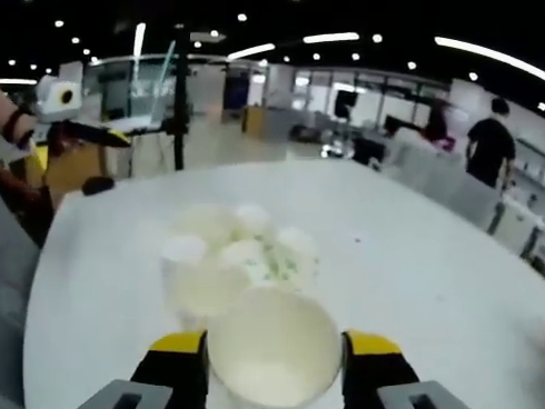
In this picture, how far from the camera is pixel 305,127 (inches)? Relative to the camera, pixel 305,127 sits at a depth of 217.0 inches.
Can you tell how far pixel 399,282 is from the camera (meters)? The distance between the lens and pixel 399,282 is 0.340 meters.
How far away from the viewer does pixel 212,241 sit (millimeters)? Pixel 212,241 has a depth from the camera of 260 millimeters.
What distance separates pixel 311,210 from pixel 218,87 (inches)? Measured in 3D, the distance from pixel 311,210 to pixel 218,87 is 245.9 inches.
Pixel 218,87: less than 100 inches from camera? No
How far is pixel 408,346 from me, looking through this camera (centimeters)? The distance from the camera to pixel 408,346 is 22.5 centimeters.
